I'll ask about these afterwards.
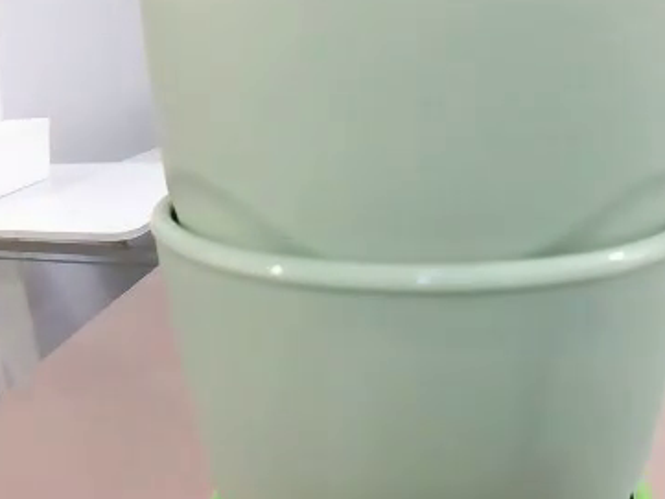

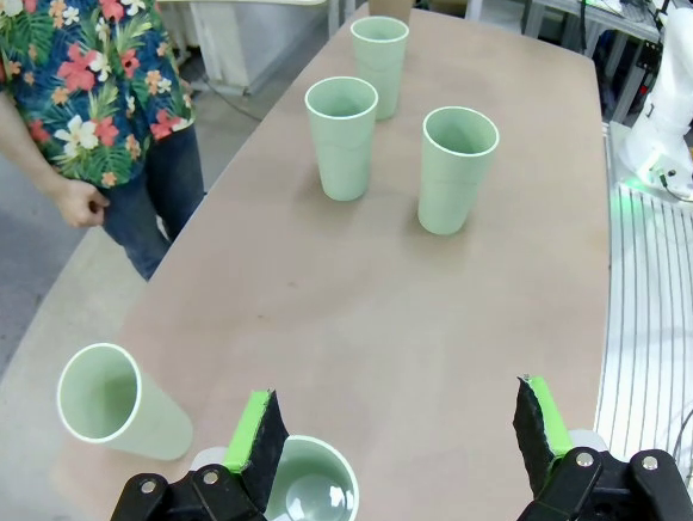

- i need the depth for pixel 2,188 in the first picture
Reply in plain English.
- Pixel 2,188 in the first picture sits 4.4 ft from the camera.
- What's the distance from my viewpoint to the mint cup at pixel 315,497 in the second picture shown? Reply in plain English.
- From the lens, the mint cup at pixel 315,497 in the second picture shown is about 1.3 ft away.
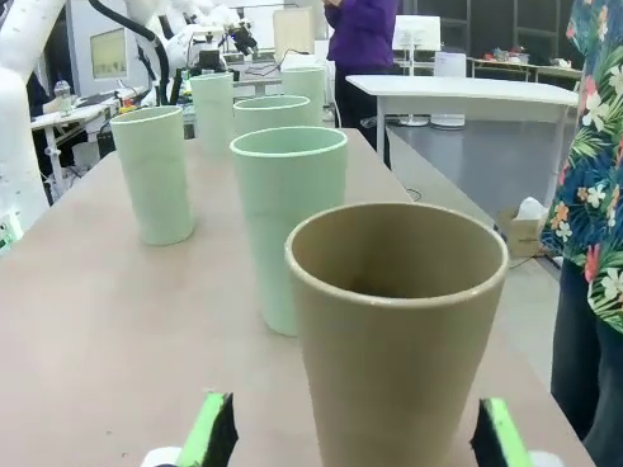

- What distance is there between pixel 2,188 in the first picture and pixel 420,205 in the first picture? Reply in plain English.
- The real-world distance between pixel 2,188 in the first picture and pixel 420,205 in the first picture is approximately 4.9 ft.
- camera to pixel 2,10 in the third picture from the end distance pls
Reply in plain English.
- Relative to the camera, pixel 2,10 in the third picture from the end sits at a depth of 5.7 ft.
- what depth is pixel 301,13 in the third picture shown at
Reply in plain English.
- Pixel 301,13 in the third picture shown has a depth from the camera of 7.2 ft.
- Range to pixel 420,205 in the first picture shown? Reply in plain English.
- Measured from the camera, pixel 420,205 in the first picture shown is 0.2 ft away.
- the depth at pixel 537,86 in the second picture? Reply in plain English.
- Looking through the camera, pixel 537,86 in the second picture is about 2.6 ft away.
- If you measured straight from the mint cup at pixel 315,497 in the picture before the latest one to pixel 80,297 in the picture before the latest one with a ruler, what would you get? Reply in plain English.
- A straight line from the mint cup at pixel 315,497 in the picture before the latest one to pixel 80,297 in the picture before the latest one would be 5.3 ft long.
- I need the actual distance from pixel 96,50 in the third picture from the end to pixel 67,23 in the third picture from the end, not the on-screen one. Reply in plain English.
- Pixel 96,50 in the third picture from the end and pixel 67,23 in the third picture from the end are 0.7 ft apart.
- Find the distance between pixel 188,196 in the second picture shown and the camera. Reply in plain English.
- The estimated depth of pixel 188,196 in the second picture shown from the camera is 3.4 ft.
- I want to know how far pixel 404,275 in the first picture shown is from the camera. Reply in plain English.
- Pixel 404,275 in the first picture shown sits 0.2 ft from the camera.
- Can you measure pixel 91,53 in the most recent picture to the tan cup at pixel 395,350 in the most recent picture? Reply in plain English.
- A string stretched from pixel 91,53 in the most recent picture to the tan cup at pixel 395,350 in the most recent picture would measure 12.0 ft.
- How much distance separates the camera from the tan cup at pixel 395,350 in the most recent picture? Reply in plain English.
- In camera coordinates, the tan cup at pixel 395,350 in the most recent picture has a depth of 0.5 ft.
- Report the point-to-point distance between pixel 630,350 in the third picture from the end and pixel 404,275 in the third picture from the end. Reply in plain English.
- In the real scene, pixel 630,350 in the third picture from the end and pixel 404,275 in the third picture from the end are separated by 0.1 ft, point to point.
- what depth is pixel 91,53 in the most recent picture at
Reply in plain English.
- The distance from the camera to pixel 91,53 in the most recent picture is 9.9 ft.
